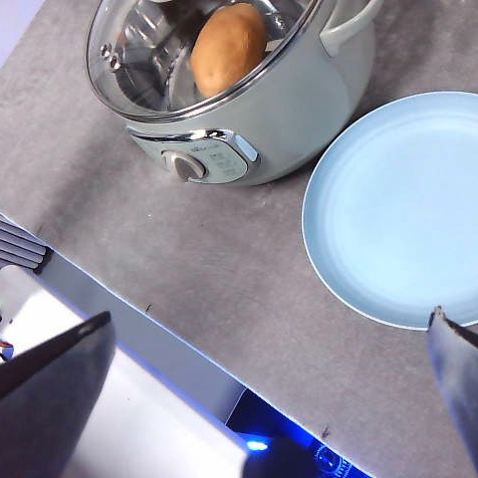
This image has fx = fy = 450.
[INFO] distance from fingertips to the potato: 326 mm
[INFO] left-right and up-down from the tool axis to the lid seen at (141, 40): left 130 mm, then up 93 mm
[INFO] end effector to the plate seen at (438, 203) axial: 238 mm
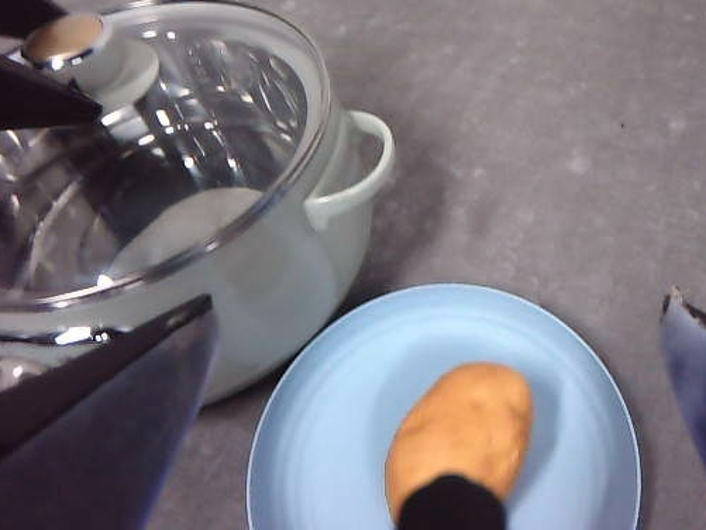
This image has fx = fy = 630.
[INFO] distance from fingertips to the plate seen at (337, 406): 264 mm
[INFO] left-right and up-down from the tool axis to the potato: right 12 mm, then down 142 mm
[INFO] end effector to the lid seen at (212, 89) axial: 314 mm
